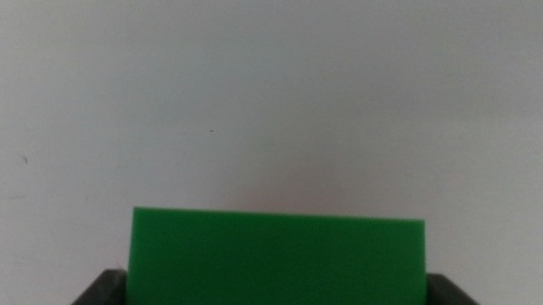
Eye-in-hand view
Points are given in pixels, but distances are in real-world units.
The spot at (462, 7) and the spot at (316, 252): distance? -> roughly 138 millimeters
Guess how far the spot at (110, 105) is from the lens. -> roughly 203 millimeters
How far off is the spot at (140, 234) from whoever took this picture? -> roughly 110 millimeters
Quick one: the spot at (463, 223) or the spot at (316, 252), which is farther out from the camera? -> the spot at (463, 223)
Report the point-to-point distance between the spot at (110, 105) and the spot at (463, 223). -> roughly 120 millimeters
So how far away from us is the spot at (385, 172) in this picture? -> roughly 204 millimeters
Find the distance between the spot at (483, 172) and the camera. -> roughly 206 millimeters
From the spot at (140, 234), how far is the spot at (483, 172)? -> roughly 133 millimeters
